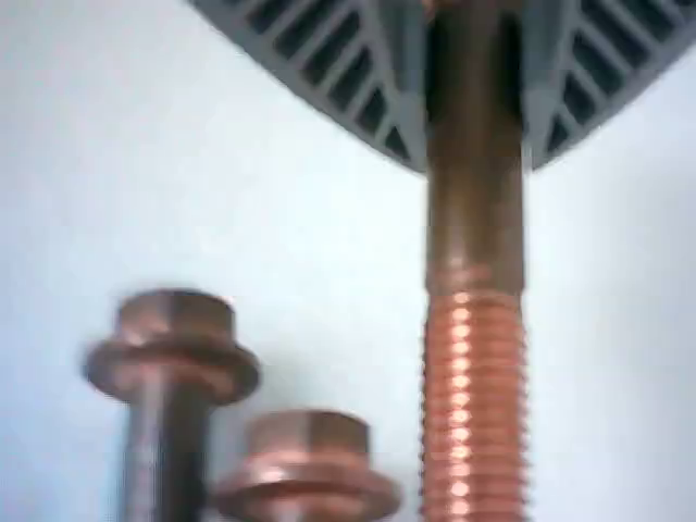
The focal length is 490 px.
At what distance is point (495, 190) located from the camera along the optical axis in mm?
82

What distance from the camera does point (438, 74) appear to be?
88 mm

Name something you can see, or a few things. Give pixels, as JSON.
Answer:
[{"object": "copper-coloured threaded metal bolt", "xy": [473, 326]}]

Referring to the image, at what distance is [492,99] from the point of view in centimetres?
8.5

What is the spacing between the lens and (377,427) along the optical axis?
8.67 inches
